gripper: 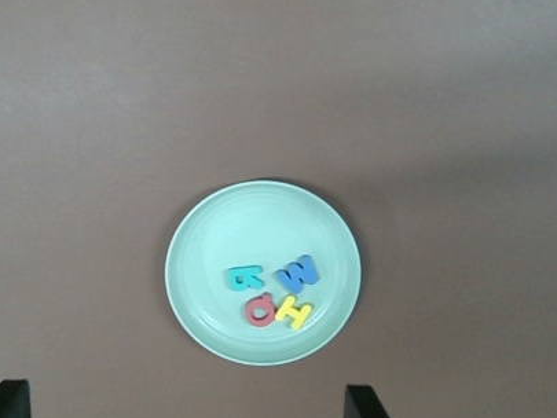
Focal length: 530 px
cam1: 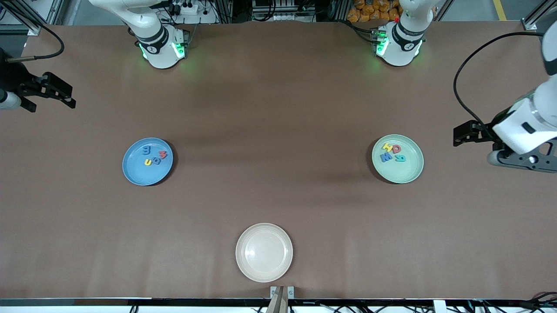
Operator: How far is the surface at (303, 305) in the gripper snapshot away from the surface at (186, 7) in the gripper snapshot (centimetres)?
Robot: 32.7
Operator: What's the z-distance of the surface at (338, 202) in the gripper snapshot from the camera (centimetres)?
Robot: 56.4
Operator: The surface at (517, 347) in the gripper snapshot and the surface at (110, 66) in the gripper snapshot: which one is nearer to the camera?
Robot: surface at (110, 66) in the gripper snapshot
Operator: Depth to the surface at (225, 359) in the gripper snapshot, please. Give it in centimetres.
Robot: 59.3
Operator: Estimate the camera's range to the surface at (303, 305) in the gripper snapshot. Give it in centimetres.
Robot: 57.6
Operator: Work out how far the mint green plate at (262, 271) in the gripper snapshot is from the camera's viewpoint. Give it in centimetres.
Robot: 57.0
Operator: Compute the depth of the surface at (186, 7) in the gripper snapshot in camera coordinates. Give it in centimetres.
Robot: 51.0
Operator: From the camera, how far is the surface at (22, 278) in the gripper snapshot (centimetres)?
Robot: 55.5
